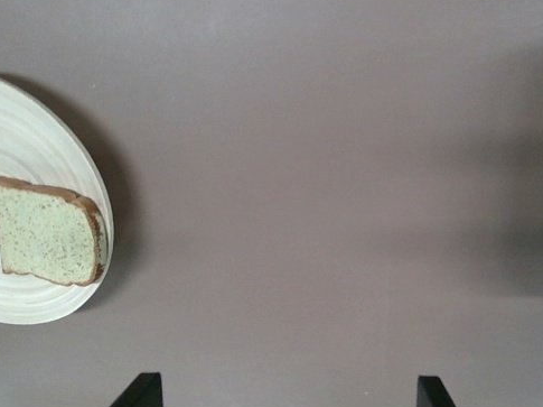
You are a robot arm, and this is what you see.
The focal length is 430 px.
### Give the lateral move that would center the gripper on the bread.
A. right 284 mm
B. left 284 mm
B

### In the image seen by the wrist camera, must the arm shift upward or downward to aim at the bread?
A. up
B. down
A

